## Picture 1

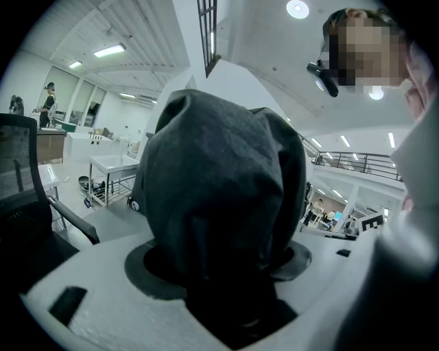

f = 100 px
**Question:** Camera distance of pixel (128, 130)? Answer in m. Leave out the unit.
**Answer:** 4.22

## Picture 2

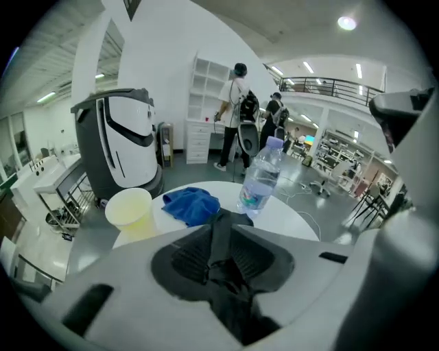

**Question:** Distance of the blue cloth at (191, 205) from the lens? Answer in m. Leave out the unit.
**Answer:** 0.22

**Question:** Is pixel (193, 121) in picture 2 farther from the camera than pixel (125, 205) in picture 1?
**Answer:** yes

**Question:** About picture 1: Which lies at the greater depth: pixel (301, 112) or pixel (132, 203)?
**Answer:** pixel (301, 112)

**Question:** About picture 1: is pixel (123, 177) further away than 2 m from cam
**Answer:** no

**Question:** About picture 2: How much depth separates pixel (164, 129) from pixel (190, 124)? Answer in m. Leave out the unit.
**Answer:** 0.21

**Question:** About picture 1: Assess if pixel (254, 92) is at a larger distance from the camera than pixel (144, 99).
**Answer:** no

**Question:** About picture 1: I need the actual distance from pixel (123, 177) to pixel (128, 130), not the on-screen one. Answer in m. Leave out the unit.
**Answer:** 5.33

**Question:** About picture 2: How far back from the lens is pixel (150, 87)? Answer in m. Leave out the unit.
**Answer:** 1.32

